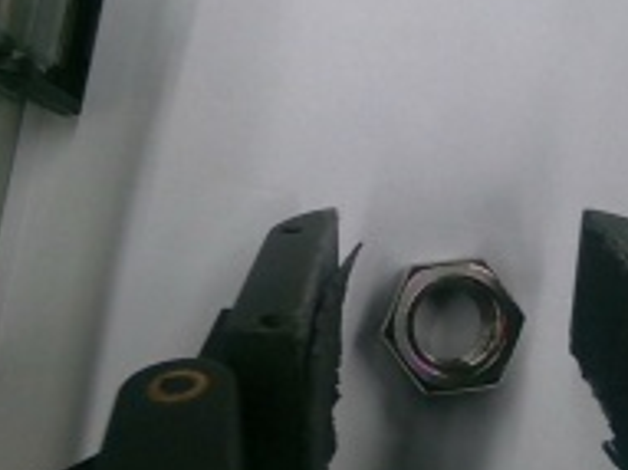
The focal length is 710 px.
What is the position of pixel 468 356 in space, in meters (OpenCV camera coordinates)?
(0.025, 0.020, 0.114)

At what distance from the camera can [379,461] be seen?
11.9 cm

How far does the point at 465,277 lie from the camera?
110 millimetres

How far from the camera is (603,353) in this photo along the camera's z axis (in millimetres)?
86

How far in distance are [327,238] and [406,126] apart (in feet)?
0.120

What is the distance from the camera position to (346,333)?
0.396 feet

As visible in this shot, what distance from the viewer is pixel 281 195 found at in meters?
0.122

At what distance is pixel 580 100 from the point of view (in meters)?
0.123

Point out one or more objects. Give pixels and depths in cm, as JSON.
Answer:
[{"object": "steel hex nut", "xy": [455, 327], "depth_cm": 11.8}]

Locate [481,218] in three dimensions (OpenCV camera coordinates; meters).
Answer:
(0.029, -0.003, 0.121)

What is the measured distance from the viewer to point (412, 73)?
0.405ft

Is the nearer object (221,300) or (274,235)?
(274,235)

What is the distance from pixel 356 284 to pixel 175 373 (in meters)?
0.055

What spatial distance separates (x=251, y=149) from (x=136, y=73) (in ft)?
0.077

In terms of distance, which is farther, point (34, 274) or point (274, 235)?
point (34, 274)

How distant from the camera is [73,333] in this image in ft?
0.399

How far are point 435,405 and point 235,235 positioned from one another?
4.4cm
